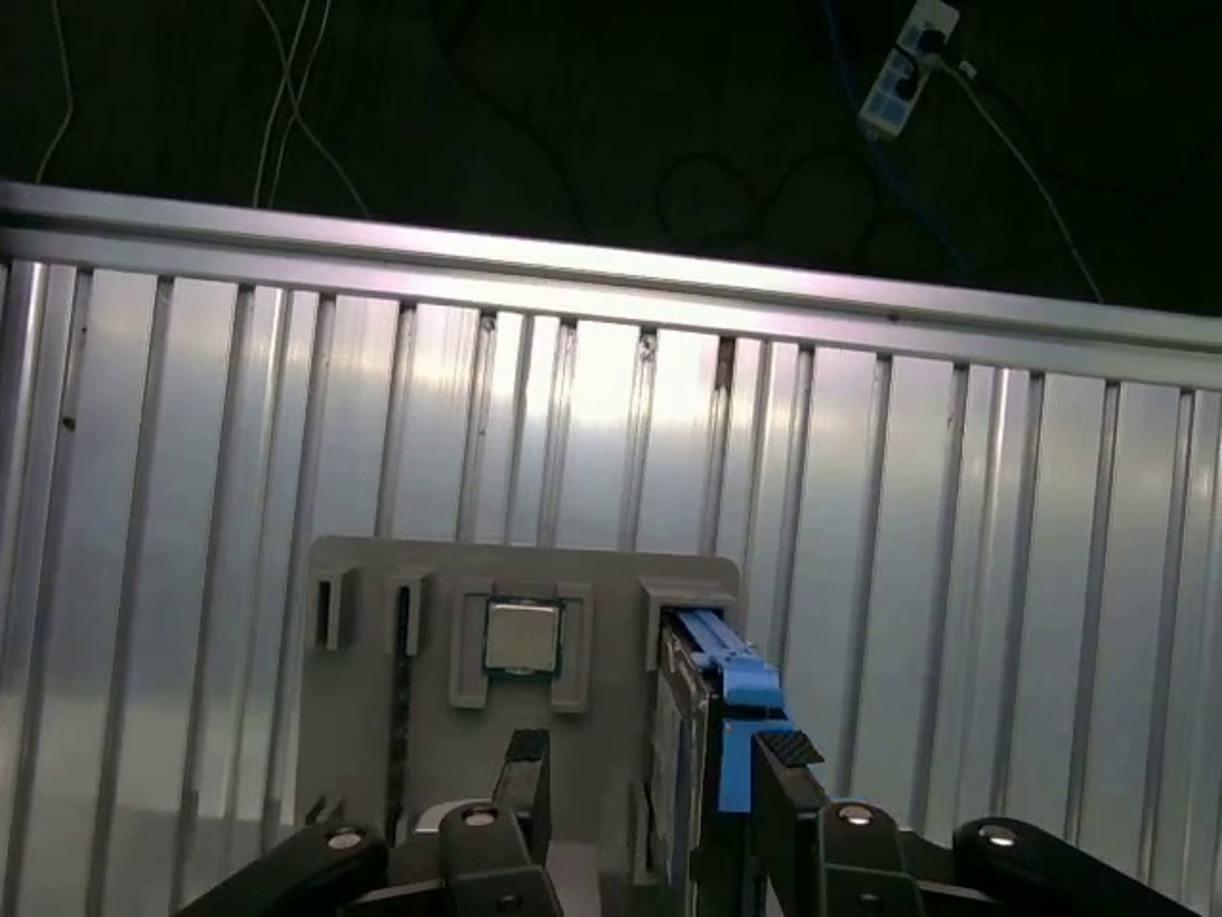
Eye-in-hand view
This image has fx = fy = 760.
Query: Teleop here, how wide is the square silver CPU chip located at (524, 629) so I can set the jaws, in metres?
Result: About 0.034 m.
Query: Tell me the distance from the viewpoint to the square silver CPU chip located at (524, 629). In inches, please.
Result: 13.9 in.
